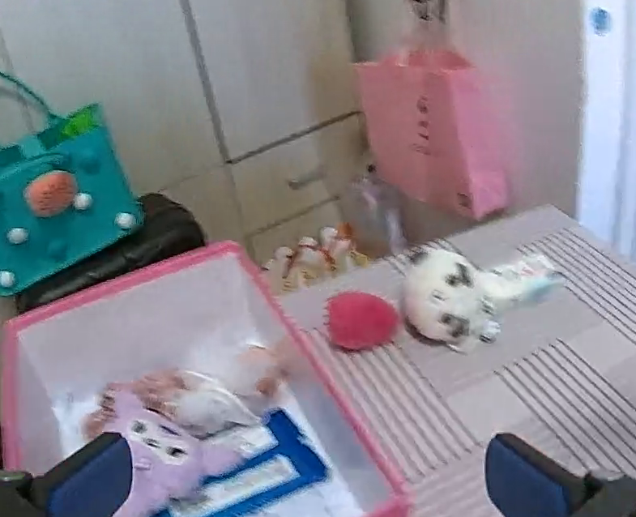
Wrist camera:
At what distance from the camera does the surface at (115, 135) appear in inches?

43.8

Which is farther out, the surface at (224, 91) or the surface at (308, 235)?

surface at (308, 235)

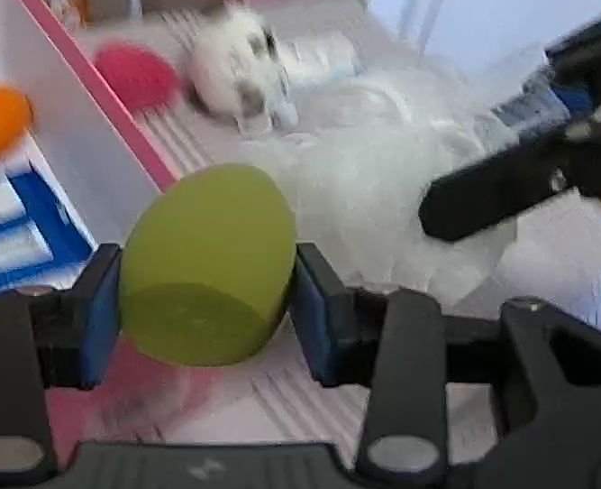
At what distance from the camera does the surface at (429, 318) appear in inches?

4.0

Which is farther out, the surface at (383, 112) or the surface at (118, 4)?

surface at (118, 4)

